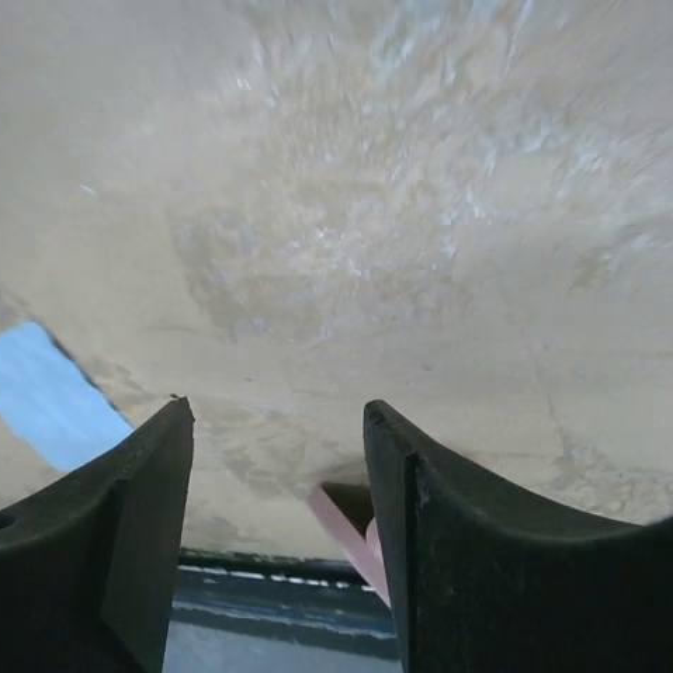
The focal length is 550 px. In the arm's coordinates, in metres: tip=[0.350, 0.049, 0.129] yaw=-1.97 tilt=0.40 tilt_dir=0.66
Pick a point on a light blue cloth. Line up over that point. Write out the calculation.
Light blue cloth: at (16, 371)
Where the gripper would land: (378, 207)
Gap right in the image: about -0.262 m
Gap up in the image: about -0.176 m
Image right, in the arm's axes = (cos(yaw), sin(yaw)) = (cos(-1.97), sin(-1.97)) = (-0.389, -0.921)
Image up, in the arm's axes = (-sin(yaw), cos(yaw)) = (0.921, -0.389)
Move = gap right * image right + gap up * image up = -0.262 * (-0.389, -0.921) + (-0.176) * (0.921, -0.389) = (-0.060, 0.310) m
Target = tip + move = (0.350, 0.049) + (-0.060, 0.310) = (0.290, 0.359) m
Distance to move = sqrt((-0.060)^2 + 0.310^2) = 0.316 m
Lined up before the move (within 0.02 m)? 0.316 >= 0.02, so no
